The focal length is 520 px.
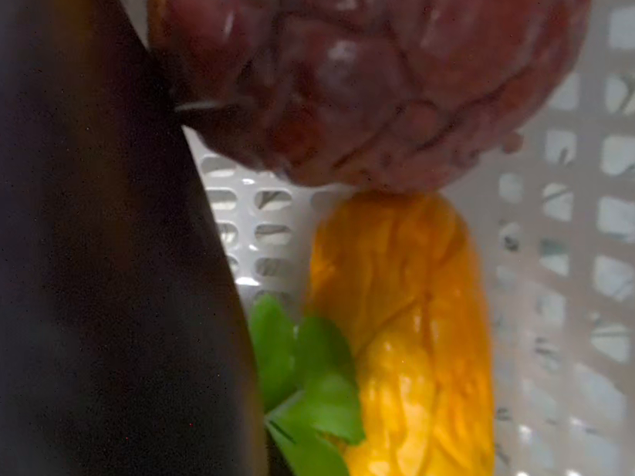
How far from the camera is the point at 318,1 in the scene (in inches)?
3.21

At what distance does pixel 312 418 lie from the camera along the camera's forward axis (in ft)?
0.402

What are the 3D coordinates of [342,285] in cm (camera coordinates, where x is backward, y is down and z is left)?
(-12.5, 0.9, -0.4)

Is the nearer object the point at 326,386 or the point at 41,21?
the point at 41,21

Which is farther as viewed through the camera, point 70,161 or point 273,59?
point 273,59

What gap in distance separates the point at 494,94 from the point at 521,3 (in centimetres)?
1.3

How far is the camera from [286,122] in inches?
3.68

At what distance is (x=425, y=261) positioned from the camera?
0.120 m

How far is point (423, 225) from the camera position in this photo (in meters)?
0.120

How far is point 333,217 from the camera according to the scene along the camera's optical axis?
12.8cm

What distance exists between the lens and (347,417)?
12.3cm

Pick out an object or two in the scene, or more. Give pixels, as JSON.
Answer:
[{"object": "purple eggplant", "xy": [53, 183]}]

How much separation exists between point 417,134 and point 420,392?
0.052 m

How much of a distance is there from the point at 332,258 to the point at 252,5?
6.1cm

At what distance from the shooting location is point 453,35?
86 millimetres

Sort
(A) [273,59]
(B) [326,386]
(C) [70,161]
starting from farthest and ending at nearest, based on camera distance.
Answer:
(B) [326,386] > (A) [273,59] > (C) [70,161]

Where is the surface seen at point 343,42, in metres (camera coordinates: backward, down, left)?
(-0.085, -0.029, -0.004)
